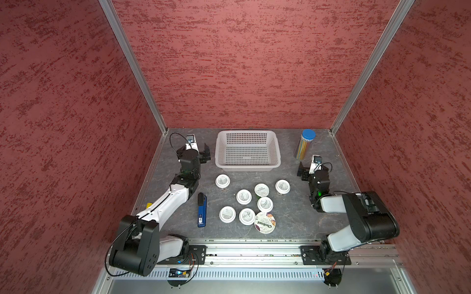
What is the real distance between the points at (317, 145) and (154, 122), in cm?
107.7
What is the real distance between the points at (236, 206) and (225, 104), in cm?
61.0
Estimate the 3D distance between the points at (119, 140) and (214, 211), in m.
0.553
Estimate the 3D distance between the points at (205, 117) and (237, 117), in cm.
21.6
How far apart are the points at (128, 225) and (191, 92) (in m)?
0.806
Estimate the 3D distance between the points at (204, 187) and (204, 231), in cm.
21.9
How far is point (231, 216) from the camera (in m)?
0.791
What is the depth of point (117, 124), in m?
0.805
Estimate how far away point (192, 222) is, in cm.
84.3
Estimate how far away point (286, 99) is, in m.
1.075
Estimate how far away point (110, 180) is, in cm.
76.3
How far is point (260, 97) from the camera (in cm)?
107.3
